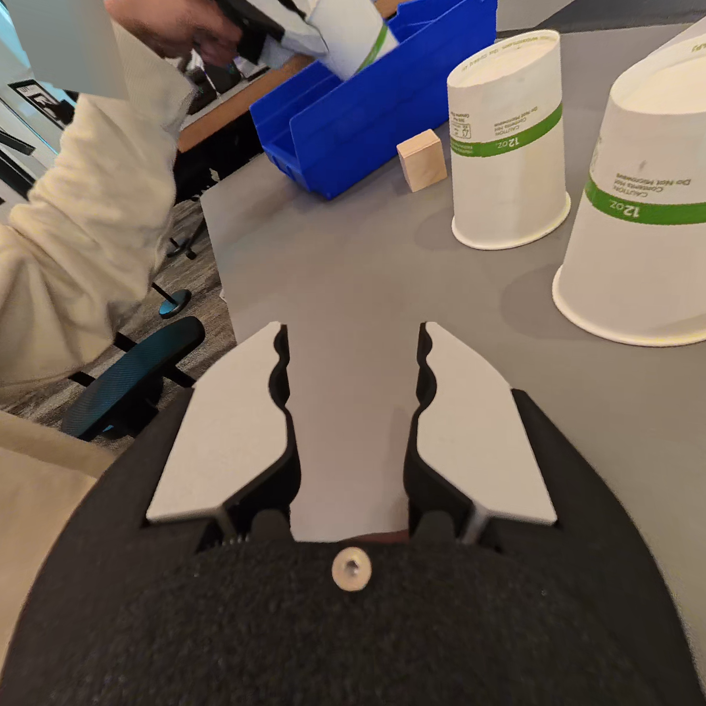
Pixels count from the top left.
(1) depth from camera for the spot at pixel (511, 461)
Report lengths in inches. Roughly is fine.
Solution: Around 3 inches.
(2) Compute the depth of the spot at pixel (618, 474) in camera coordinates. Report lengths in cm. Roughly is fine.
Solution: Maybe 14 centimetres.
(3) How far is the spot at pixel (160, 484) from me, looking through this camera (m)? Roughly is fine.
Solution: 0.07 metres, roughly.
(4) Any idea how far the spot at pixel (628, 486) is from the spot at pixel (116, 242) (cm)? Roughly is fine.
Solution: Straight line: 50 centimetres.
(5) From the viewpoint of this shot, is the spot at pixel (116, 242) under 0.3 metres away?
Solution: no
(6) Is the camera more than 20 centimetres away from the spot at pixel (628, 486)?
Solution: no
